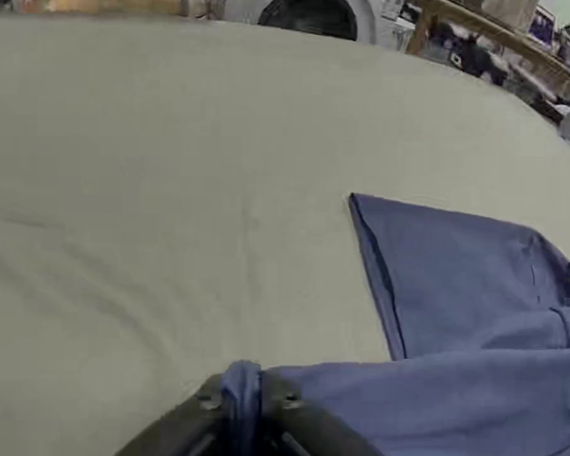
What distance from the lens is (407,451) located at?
156 mm

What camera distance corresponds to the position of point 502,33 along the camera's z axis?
3.663 feet

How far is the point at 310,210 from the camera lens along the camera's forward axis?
29.0 cm

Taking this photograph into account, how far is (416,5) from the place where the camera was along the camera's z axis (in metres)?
1.07

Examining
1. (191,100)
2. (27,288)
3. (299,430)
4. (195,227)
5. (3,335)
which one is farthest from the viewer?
(191,100)

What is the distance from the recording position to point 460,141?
0.50 m

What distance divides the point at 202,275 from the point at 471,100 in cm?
75.3

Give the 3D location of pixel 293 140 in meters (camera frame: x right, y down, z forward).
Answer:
(0.010, -0.090, 0.364)

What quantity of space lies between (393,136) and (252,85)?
192mm

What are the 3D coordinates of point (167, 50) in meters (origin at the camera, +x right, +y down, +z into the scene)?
(-0.171, -0.266, 0.476)

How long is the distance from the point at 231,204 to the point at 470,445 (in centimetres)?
22.8

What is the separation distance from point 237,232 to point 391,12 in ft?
3.79

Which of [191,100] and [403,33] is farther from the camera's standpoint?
[403,33]

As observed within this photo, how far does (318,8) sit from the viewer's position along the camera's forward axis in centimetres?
102.6

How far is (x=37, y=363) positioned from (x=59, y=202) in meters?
0.12

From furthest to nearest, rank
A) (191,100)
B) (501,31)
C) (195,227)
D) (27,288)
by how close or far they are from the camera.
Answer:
(501,31) > (191,100) > (195,227) > (27,288)

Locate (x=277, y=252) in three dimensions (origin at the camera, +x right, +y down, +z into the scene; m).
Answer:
(-0.005, 0.017, 0.250)

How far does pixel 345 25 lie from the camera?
3.584 feet

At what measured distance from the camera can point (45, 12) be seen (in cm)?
54.1

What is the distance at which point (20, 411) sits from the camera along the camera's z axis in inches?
5.00

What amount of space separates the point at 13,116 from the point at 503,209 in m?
0.55

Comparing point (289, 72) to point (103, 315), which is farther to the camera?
point (289, 72)

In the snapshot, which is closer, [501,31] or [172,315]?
[172,315]
